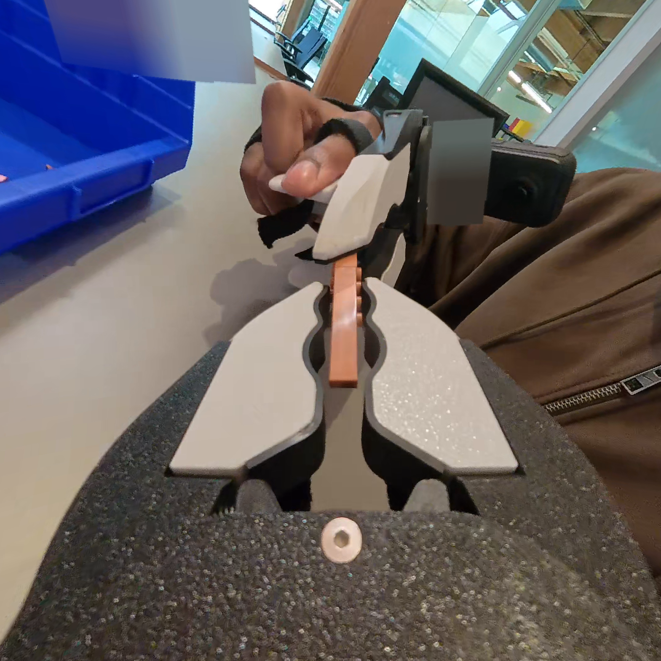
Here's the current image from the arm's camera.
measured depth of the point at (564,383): 240 millimeters
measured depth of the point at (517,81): 3700 millimeters
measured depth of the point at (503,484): 61 millimeters
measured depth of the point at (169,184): 330 millimeters
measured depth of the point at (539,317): 270 millimeters
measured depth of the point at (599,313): 243 millimeters
